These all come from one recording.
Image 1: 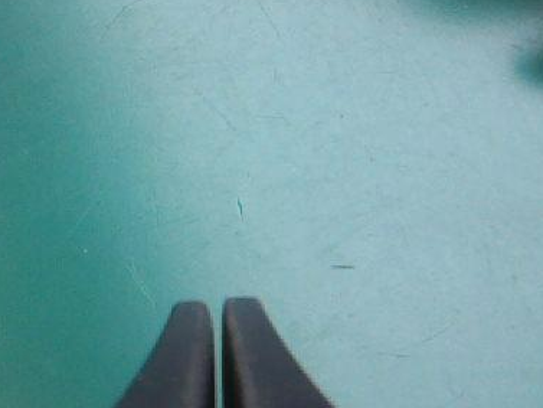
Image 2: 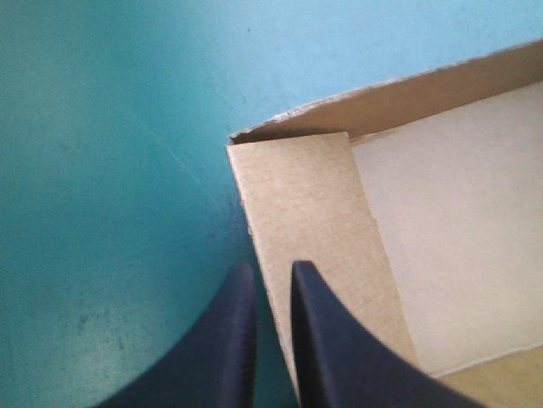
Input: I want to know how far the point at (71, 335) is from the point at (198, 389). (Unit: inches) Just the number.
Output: 11.3
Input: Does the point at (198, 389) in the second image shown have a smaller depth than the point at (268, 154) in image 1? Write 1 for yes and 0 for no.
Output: 1
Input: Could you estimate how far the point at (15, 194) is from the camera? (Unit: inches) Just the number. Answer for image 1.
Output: 12.2
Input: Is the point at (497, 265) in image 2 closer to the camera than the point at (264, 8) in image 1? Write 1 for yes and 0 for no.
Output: 1
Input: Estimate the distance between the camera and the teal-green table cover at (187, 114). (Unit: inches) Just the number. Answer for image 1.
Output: 12.7
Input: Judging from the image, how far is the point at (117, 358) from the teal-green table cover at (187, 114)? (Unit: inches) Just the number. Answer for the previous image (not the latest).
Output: 4.4
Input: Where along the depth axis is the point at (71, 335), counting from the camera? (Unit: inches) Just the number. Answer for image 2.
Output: 12.0
